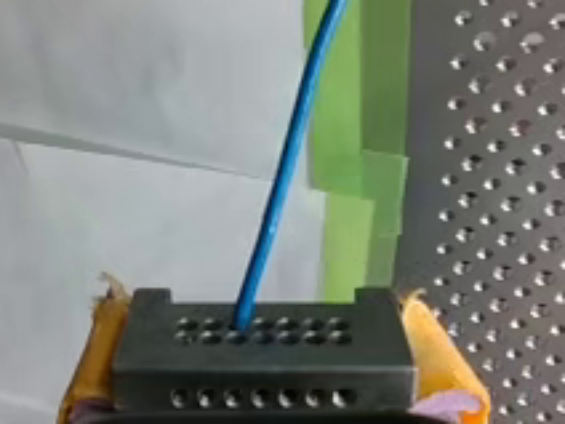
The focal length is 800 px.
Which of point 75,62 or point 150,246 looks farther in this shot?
point 150,246

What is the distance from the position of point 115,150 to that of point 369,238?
0.153 m

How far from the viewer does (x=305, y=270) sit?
0.455 m

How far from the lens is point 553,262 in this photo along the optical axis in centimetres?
40.7

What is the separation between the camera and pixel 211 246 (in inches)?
18.51

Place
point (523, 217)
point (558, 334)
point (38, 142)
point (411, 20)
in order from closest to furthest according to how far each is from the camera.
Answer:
point (411, 20) → point (523, 217) → point (558, 334) → point (38, 142)

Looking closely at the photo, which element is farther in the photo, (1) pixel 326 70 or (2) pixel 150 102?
(2) pixel 150 102

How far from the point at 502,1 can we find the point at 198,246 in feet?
0.715

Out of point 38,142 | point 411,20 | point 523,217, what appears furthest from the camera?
point 38,142

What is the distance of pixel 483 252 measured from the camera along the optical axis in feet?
1.371

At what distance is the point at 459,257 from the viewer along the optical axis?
42.1cm

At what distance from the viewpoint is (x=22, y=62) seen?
1.486 feet

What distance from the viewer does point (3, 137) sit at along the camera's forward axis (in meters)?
0.471

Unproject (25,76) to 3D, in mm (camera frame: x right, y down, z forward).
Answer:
(-148, -78, 457)

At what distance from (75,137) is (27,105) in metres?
0.034

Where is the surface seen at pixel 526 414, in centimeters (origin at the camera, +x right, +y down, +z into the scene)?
(13.6, 11.4, 45.6)

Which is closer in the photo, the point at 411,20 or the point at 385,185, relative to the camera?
the point at 411,20

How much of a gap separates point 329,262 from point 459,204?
0.081 meters

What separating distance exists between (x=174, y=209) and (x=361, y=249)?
0.111 meters

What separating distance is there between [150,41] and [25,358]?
0.290 metres

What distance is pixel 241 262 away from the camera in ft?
1.539

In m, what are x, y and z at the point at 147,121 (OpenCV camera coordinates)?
(-0.075, -0.050, 0.442)

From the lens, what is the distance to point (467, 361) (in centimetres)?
45.0
